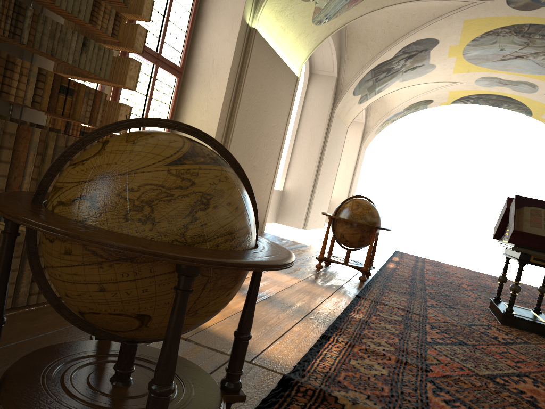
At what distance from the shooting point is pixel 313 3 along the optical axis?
32.7 feet

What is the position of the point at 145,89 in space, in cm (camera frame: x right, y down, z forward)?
(-206, -201, 766)

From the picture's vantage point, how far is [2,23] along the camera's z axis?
314cm

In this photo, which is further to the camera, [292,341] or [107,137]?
[107,137]

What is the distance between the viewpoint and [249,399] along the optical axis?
2799mm

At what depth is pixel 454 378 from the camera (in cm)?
399

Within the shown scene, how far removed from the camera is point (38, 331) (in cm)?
305

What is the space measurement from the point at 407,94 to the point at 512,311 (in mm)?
16349

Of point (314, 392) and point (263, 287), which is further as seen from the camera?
point (263, 287)

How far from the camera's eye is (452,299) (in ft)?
27.3

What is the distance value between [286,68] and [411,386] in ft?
28.1

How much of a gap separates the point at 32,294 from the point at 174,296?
2.13 meters

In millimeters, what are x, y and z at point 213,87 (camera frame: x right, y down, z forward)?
(-1061, -2266, 8434)

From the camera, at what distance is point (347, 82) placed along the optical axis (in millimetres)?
15771

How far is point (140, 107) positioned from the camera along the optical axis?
25.1 ft

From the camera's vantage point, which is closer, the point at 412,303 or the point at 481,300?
the point at 412,303

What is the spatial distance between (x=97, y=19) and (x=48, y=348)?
271 cm

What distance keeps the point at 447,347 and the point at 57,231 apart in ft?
14.8

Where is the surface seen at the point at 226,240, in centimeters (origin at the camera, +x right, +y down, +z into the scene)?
(-18, 10, 182)

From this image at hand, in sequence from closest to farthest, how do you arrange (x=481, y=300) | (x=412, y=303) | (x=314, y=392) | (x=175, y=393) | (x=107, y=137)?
(x=175, y=393)
(x=314, y=392)
(x=107, y=137)
(x=412, y=303)
(x=481, y=300)

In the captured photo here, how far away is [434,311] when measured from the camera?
6.77 metres

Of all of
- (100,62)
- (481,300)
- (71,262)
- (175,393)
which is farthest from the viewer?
(481,300)

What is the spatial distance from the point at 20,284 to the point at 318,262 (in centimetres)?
647
